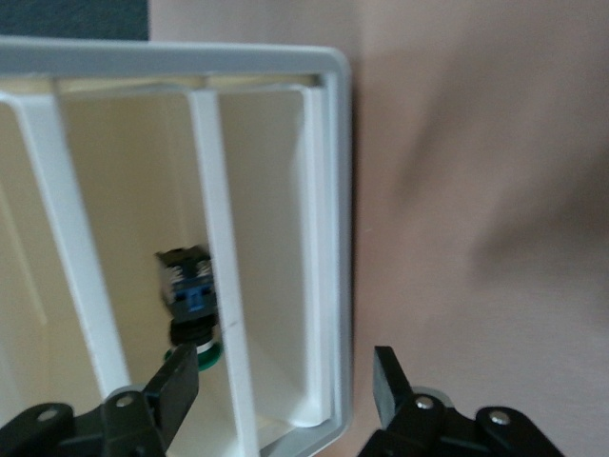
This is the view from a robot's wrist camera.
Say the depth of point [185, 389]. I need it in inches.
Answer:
5.5 in.
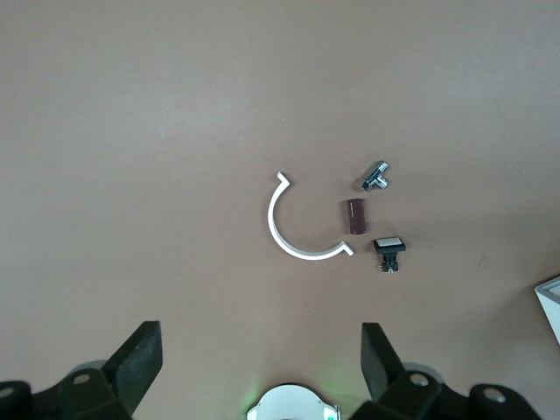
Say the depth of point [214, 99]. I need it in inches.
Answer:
23.5 in.
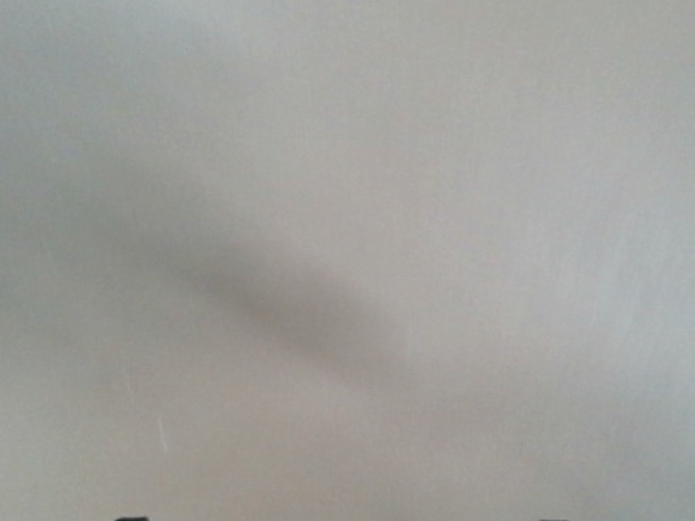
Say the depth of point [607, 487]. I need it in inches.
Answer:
10.4 in.
